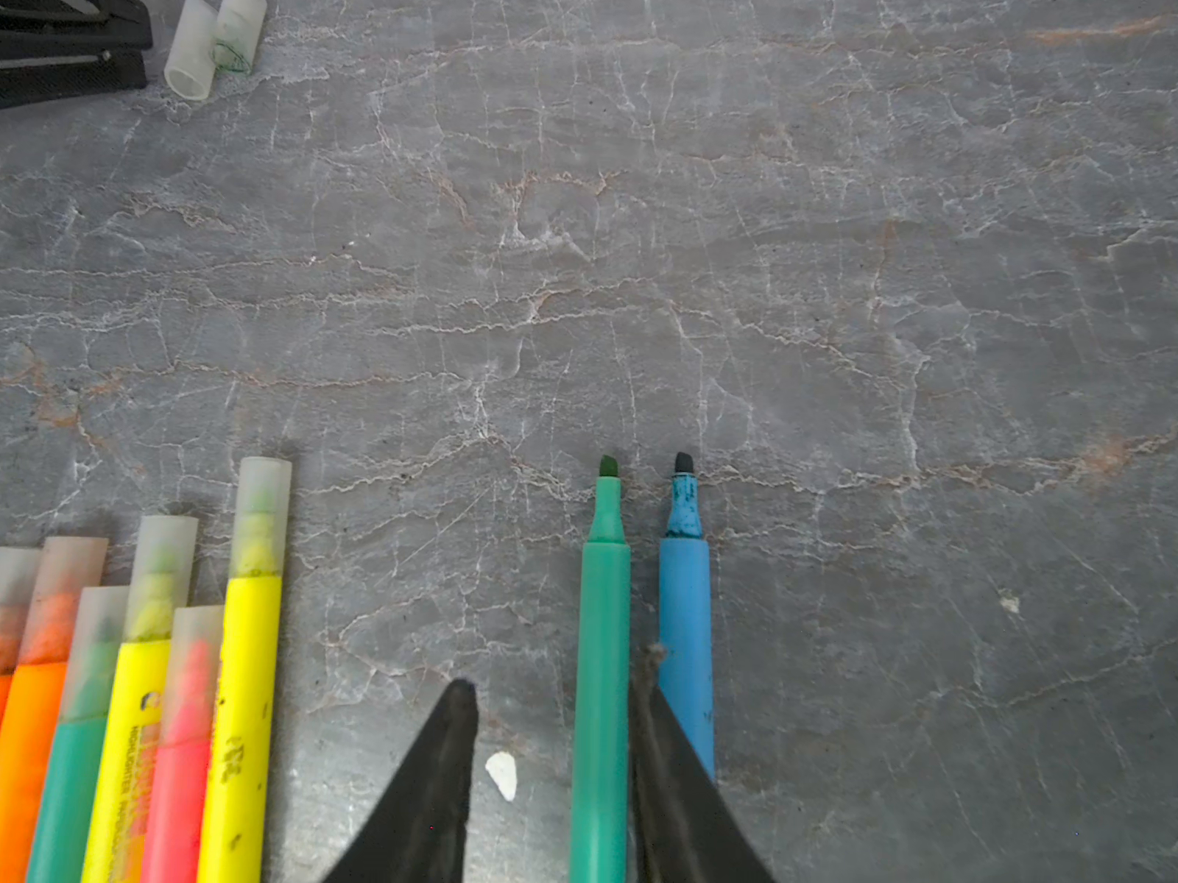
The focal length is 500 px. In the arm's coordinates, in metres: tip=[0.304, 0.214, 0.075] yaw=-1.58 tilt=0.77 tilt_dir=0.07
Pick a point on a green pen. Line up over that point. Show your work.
Green pen: pixel (604, 620)
Where the gripper would land: (557, 661)
Error right in the image ≈ 0.014 m
Error up in the image ≈ 0.012 m
Image right, in the arm's axes = (cos(yaw), sin(yaw)) = (cos(-1.58), sin(-1.58)) = (-0.009, -1.000)
Image up, in the arm's axes = (-sin(yaw), cos(yaw)) = (1.000, -0.009)
Move = error right × image right + error up × image up = 0.014 × (-0.009, -1.000) + 0.012 × (1.000, -0.009) = (0.012, -0.014) m
New position = tip + move = (0.304, 0.214) + (0.012, -0.014) = (0.316, 0.200) m
Distance to move = √(0.012² + (-0.014)²) = 0.018 m
Lined up already (within 0.02 m)? 0.018 < 0.02, so yes
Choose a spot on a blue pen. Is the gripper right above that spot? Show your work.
Blue pen: pixel (688, 682)
Where the gripper would land: (557, 661)
Error right in the image ≈ 0.036 m
Error up in the image ≈ -0.004 m
Image right, in the arm's axes = (cos(yaw), sin(yaw)) = (cos(-1.58), sin(-1.58)) = (-0.009, -1.000)
Image up, in the arm's axes = (-sin(yaw), cos(yaw)) = (1.000, -0.009)
Move = error right × image right + error up × image up = 0.036 × (-0.009, -1.000) + (-0.004) × (1.000, -0.009) = (-0.004, -0.036) m
New position = tip + move = (0.304, 0.214) + (-0.004, -0.036) = (0.300, 0.178) m
Distance to move = √((-0.004)² + (-0.036)²) = 0.036 m
Lined up (within 0.02 m)? 0.036 ≥ 0.02, so no
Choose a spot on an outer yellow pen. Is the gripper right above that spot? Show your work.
Outer yellow pen: pixel (236, 795)
Where the gripper would land: (557, 661)
Error right in the image ≈ -0.089 m
Error up in the image ≈ -0.031 m
Image right, in the arm's axes = (cos(yaw), sin(yaw)) = (cos(-1.58), sin(-1.58)) = (-0.009, -1.000)
Image up, in the arm's axes = (-sin(yaw), cos(yaw)) = (1.000, -0.009)
Move = error right × image right + error up × image up = -0.089 × (-0.009, -1.000) + (-0.031) × (1.000, -0.009) = (-0.030, 0.089) m
New position = tip + move = (0.304, 0.214) + (-0.030, 0.089) = (0.274, 0.303) m
Distance to move = √((-0.030)² + 0.089²) = 0.094 m
Lined up (within 0.02 m)? 0.094 ≥ 0.02, so no
